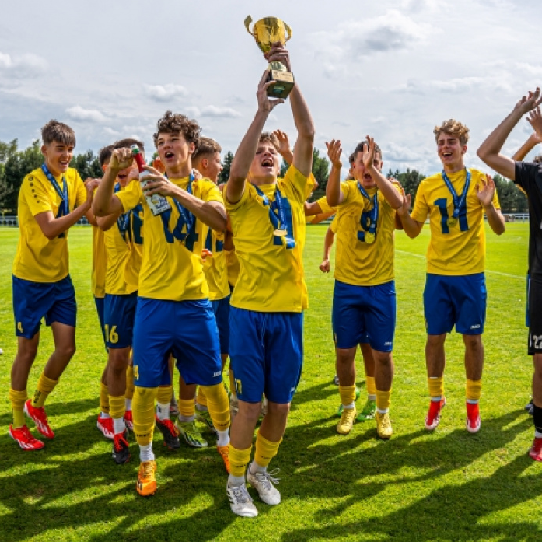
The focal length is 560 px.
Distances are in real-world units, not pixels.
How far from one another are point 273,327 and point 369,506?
4.85 feet

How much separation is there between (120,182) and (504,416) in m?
4.53

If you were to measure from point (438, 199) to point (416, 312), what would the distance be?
19.5 feet

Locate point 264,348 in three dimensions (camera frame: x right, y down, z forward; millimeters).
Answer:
(-50, 558, 4004)

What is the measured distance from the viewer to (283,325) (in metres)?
3.96

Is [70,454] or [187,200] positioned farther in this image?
[70,454]

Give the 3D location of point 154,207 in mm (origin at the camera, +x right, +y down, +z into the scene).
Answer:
(-855, -468, 4100)

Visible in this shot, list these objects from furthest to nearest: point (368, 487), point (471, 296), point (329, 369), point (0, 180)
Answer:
point (0, 180) → point (329, 369) → point (471, 296) → point (368, 487)

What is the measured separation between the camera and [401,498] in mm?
4142

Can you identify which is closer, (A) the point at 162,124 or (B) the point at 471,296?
(A) the point at 162,124

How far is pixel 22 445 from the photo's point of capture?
506cm

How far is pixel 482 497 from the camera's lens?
4.12 meters

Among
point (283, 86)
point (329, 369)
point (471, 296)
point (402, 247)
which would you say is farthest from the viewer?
point (402, 247)

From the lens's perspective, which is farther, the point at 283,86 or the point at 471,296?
the point at 471,296

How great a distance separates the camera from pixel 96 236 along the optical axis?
5.52m

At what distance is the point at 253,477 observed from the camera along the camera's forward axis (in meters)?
4.25

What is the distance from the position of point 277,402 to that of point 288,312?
0.68 m

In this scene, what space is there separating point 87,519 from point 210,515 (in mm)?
848

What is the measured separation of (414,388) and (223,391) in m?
2.96

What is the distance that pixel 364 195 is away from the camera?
5.45 m

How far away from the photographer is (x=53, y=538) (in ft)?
12.0

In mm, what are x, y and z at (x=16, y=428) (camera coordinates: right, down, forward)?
(-2333, 1448, 5160)

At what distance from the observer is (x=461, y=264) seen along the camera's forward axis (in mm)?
5487
